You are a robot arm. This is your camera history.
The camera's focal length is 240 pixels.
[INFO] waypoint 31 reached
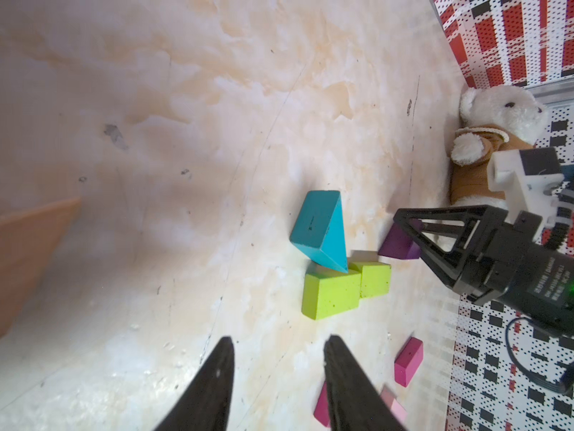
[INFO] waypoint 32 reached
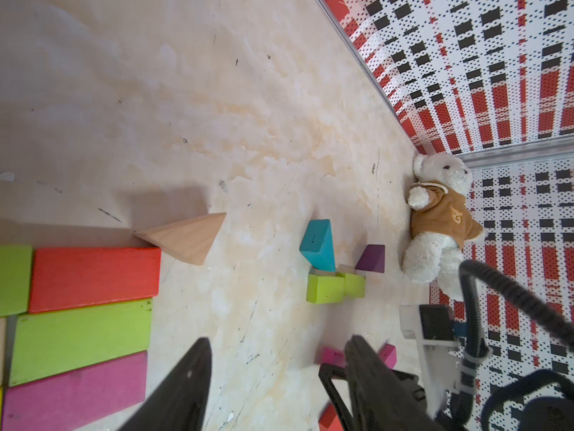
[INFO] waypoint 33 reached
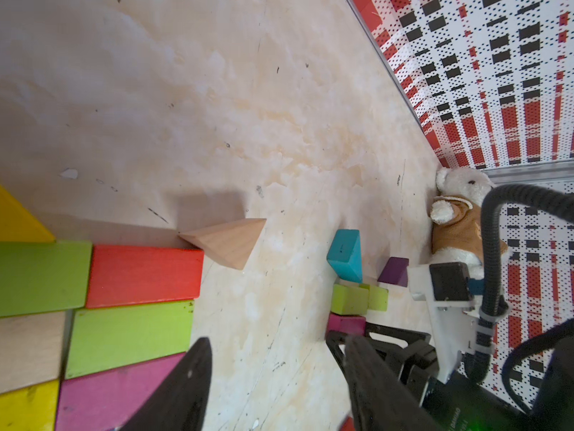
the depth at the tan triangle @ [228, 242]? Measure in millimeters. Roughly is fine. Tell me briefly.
Its depth is about 156 mm.

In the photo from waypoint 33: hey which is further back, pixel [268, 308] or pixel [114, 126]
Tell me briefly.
That's pixel [268, 308].

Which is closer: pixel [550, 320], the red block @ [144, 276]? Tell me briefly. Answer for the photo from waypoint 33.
I'd say the red block @ [144, 276].

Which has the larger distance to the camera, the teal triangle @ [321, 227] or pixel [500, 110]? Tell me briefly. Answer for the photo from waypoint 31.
That's pixel [500, 110].

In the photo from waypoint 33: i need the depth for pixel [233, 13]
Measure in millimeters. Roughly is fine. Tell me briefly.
About 196 mm.

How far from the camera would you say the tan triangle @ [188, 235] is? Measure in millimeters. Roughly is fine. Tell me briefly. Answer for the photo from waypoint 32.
155 mm.

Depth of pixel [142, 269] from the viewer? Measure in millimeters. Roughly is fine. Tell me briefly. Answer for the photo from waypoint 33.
Maybe 133 mm.

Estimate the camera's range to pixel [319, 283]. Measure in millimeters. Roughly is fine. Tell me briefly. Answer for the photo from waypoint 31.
180 mm.

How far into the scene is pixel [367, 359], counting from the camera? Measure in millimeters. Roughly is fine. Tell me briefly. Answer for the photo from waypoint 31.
I'd estimate 272 mm.

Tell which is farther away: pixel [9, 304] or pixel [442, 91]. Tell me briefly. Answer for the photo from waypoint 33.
Pixel [442, 91], it's more distant.

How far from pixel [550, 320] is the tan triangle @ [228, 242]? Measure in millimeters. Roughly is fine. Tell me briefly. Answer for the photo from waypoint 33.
It's about 767 mm.

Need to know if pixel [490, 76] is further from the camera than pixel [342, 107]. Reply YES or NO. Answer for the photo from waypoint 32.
YES.

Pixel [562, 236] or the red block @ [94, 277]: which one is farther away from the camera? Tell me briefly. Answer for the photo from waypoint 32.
Pixel [562, 236].

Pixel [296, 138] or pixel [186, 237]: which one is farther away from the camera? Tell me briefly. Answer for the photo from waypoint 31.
Pixel [296, 138].

